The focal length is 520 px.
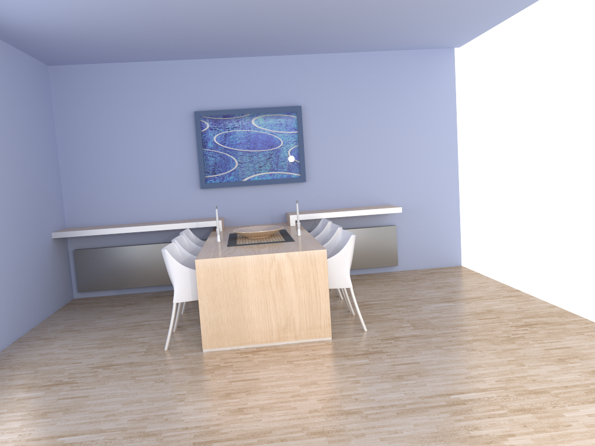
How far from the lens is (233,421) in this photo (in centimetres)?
281

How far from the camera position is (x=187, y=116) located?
6041 millimetres

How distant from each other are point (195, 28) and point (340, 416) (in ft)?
11.9

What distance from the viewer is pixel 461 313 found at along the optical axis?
452 centimetres

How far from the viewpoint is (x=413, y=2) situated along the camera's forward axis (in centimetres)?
438

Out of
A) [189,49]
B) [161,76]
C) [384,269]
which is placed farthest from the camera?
[384,269]

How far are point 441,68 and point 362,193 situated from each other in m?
1.80

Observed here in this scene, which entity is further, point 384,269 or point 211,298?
point 384,269

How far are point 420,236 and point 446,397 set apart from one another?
12.1ft

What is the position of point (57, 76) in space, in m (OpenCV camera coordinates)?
(-2.72, -1.67, 5.86)

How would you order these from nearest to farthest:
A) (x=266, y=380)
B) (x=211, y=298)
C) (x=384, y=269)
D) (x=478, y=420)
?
(x=478, y=420), (x=266, y=380), (x=211, y=298), (x=384, y=269)

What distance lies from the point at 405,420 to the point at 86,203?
4675 mm

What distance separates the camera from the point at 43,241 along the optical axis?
5.35 metres

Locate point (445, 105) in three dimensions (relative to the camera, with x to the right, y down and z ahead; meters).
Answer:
(1.82, -1.45, 6.33)

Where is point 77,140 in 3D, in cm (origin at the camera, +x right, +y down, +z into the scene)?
(-254, -95, 595)

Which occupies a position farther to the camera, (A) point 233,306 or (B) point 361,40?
(B) point 361,40

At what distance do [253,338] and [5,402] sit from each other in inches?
66.4

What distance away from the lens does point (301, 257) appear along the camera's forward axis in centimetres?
395

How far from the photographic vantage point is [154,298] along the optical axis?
5.85 metres

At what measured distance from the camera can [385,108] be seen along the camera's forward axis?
6.26m

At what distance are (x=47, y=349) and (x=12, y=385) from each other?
28.7 inches

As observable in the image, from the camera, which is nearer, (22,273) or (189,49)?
(22,273)

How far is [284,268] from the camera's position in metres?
3.95
